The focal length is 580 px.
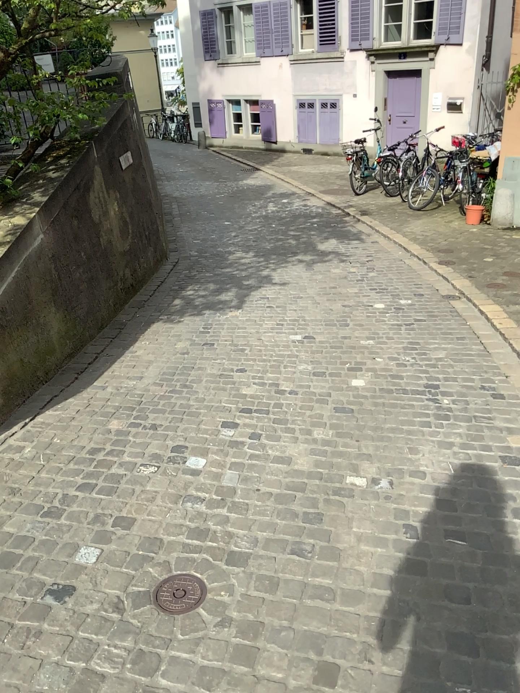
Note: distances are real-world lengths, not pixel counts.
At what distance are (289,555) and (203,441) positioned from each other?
0.93 meters

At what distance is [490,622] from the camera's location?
1.87 m

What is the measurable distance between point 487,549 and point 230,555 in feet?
3.21

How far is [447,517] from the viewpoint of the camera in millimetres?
2377

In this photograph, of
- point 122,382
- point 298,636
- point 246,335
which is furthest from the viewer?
point 246,335

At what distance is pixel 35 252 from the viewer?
362 centimetres

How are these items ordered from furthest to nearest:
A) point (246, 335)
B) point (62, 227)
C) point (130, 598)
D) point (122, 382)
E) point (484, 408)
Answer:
point (246, 335), point (62, 227), point (122, 382), point (484, 408), point (130, 598)

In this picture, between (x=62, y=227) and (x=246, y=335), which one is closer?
(x=62, y=227)

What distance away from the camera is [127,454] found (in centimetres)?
283

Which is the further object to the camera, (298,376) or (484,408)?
(298,376)

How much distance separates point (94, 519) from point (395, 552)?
121cm

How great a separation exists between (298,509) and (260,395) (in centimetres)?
112

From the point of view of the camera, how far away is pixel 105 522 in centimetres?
235

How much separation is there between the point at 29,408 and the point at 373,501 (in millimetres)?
2000

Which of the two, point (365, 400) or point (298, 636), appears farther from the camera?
point (365, 400)

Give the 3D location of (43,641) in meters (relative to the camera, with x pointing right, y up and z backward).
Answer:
(-0.68, -0.95, -1.80)

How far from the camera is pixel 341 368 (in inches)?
152

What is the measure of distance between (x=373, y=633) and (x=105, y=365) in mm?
2642

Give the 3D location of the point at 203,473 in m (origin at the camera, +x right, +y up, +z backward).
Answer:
(-0.26, -0.63, -2.68)

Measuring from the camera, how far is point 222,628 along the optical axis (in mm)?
1854

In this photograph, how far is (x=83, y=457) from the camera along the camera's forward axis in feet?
9.22

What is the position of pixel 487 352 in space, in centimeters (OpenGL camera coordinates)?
(166, -9, -416)

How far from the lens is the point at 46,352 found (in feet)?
12.0
